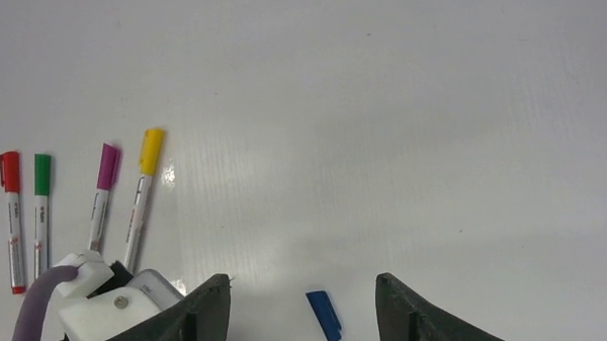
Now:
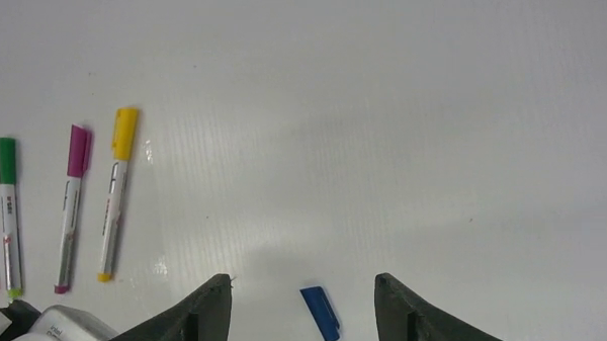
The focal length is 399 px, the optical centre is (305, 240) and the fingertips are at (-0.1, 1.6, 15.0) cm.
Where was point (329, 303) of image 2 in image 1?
[332, 306]
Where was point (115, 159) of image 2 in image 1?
[141, 174]
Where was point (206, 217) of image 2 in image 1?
[222, 226]
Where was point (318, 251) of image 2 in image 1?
[323, 258]
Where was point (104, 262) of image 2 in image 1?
[126, 268]
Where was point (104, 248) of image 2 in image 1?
[127, 255]
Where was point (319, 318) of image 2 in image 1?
[322, 320]
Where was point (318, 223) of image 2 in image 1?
[323, 232]
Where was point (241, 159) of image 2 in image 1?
[254, 174]
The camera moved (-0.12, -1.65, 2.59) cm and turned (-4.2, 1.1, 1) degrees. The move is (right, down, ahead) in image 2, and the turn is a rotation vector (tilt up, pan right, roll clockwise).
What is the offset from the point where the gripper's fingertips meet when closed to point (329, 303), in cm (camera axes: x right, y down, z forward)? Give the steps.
Match in image 1: (332, 306)
Lens distortion: small
With the camera's turn undone = (332, 306) rotated by (4.2, -1.1, -1) degrees = (325, 276)
Disparity in y = 276 - 303 = -27 px
Pixels from centre = 276 - 240 = 36 px
Depth = (focal length · move down - pixels from centre · move ahead) / disparity = (399 · (-1.65) - 36 · 2.59) / (-27) = (-658.35 - 93.24) / (-27) = -751.59 / (-27) = 27.8 cm
Right of the camera = (x - centre x) · depth / focal length = (329 - 305) · 27.8 / 399 = 1.7 cm
Down from the camera = (y - centre y) · depth / focal length = (303 - 240) · 27.8 / 399 = 4.4 cm
Offset = (right, down, depth) - fingertips = (1.7, 4.4, 27.8) - (-0.1, 1.6, 15.0) = (1.8, 2.8, 12.8) cm
Between the fingers? no
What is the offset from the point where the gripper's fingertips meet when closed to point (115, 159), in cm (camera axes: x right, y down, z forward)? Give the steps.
Match in image 1: (141, 174)
Lens distortion: small
With the camera's turn undone = (141, 174) rotated by (4.2, -1.1, -1) degrees = (128, 146)
Disparity in x = 128 - 115 = 13 px
Pixels from centre = 128 - 305 = -177 px
Depth = (focal length · move right - pixels from centre · move ahead) / disparity = (399 · (-0.12) - (-177) · 2.59) / 13 = (-47.88 - (-458.43)) / 13 = 410.55 / 13 = 31.6 cm
Right of the camera = (x - centre x) · depth / focal length = (115 - 305) · 31.6 / 399 = -15.0 cm
Down from the camera = (y - centre y) · depth / focal length = (159 - 240) · 31.6 / 399 = -6.4 cm
Offset = (right, down, depth) - fingertips = (-15.0, -6.4, 31.6) - (-0.1, 1.6, 15.0) = (-14.9, -8.0, 16.6) cm
Between the fingers? no
